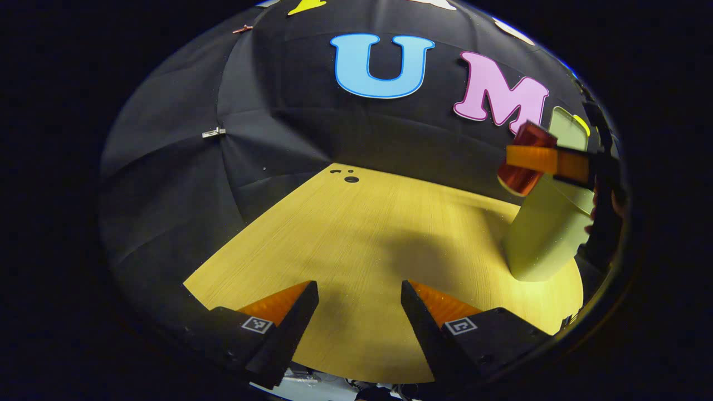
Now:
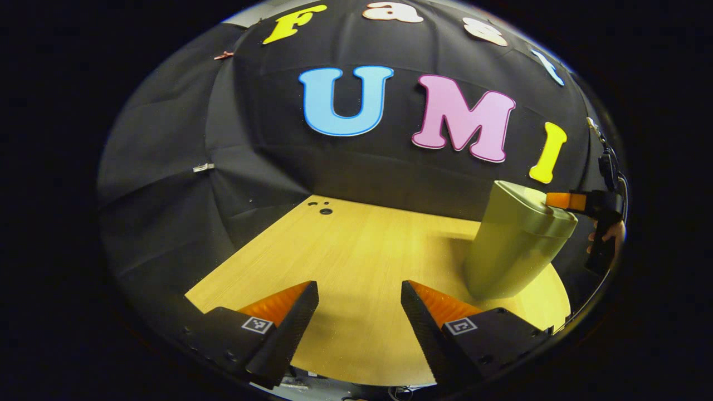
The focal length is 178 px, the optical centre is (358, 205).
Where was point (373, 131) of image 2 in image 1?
[413, 95]
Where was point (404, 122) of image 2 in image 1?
[445, 90]
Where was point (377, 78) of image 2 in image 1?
[418, 47]
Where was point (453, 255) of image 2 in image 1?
[490, 235]
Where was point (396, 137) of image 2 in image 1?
[436, 104]
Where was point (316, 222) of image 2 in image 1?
[340, 192]
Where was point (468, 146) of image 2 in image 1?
[507, 122]
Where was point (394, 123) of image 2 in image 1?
[435, 90]
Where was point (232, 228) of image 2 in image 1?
[242, 200]
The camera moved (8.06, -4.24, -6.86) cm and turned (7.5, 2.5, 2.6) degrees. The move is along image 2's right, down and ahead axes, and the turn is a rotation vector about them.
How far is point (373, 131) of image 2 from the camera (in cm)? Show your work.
Match in image 1: (413, 95)
Lens distortion: too large to triangulate
Estimated depth ≈ 56.3 cm
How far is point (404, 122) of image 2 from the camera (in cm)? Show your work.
Match in image 1: (445, 90)
Lens distortion: too large to triangulate
Estimated depth ≈ 52.2 cm
